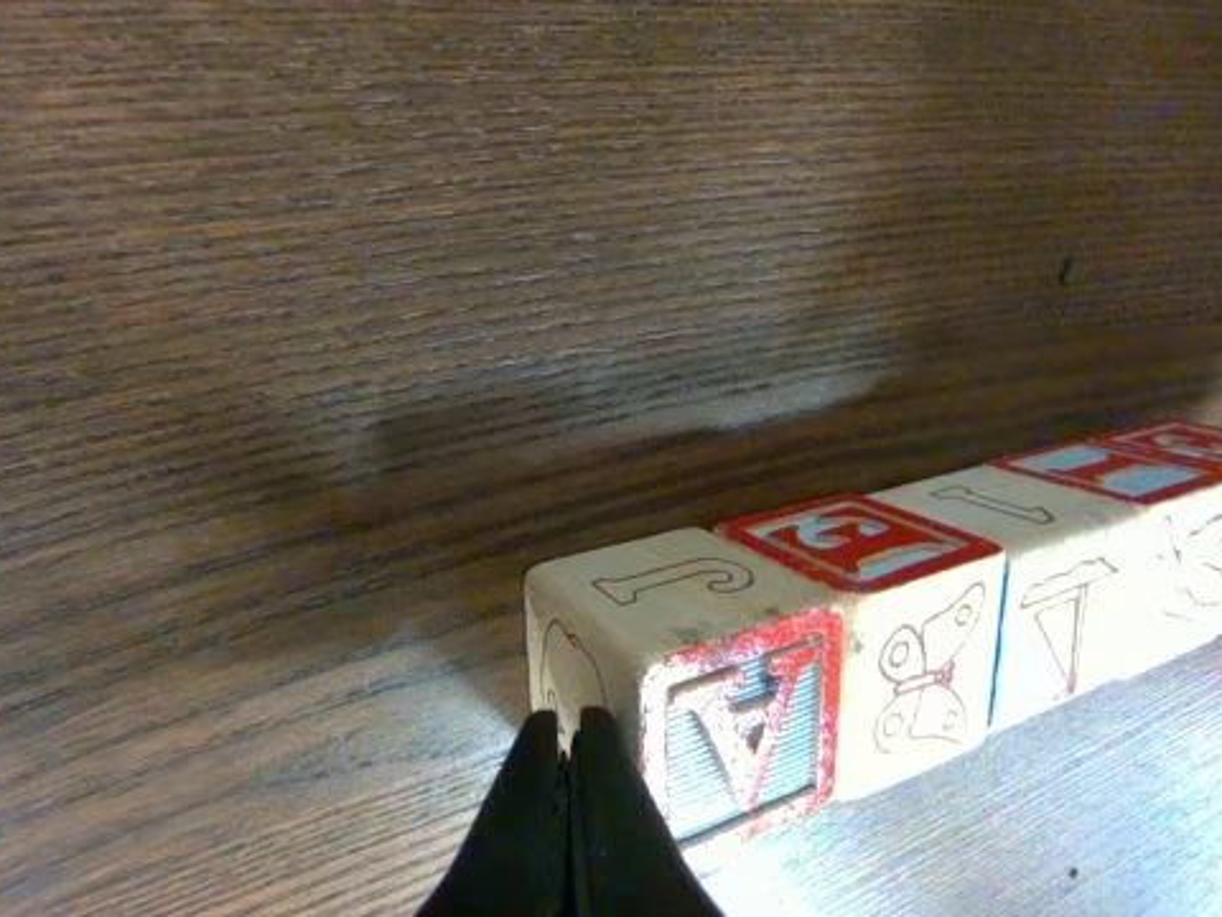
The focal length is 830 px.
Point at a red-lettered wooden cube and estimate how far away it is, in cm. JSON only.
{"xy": [912, 574], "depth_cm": 10.6}
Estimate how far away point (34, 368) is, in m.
0.082
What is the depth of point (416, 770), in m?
0.112
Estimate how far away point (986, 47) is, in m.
0.134
